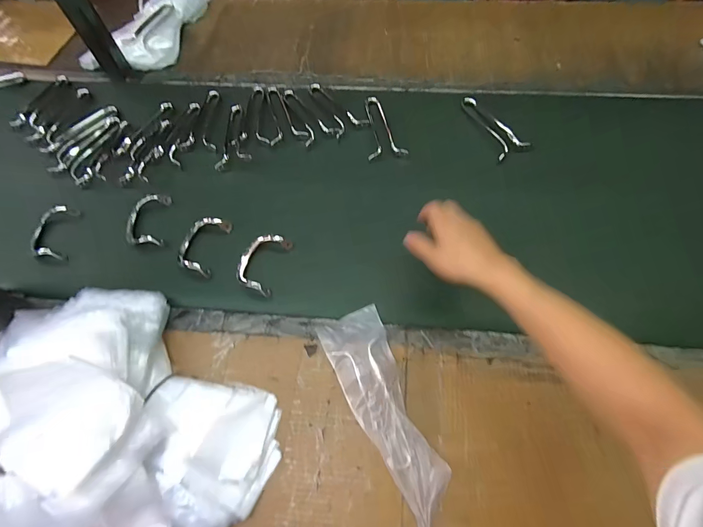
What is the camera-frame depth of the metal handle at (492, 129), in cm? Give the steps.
Edges: (463, 97), (528, 149)
Actual size across the view: about 15.4 cm
Size in pixels = sqrt((528 - 463)^2 + (149 - 97)^2) = 83 px
Focal length: about 360 px
Depth = focal length * actual size / size in pixels = 360 * 15.4 / 83 = 66.8 cm
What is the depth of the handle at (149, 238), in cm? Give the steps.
Edges: (150, 194), (150, 244)
Actual size across the view: about 8.4 cm
Size in pixels = 244 - 194 = 50 px
Depth = focal length * actual size / size in pixels = 360 * 8.4 / 50 = 60.5 cm
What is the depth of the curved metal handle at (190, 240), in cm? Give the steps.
Edges: (216, 217), (191, 271)
Actual size across the view: about 9.5 cm
Size in pixels = sqrt((216 - 191)^2 + (271 - 217)^2) = 60 px
Depth = focal length * actual size / size in pixels = 360 * 9.5 / 60 = 57.0 cm
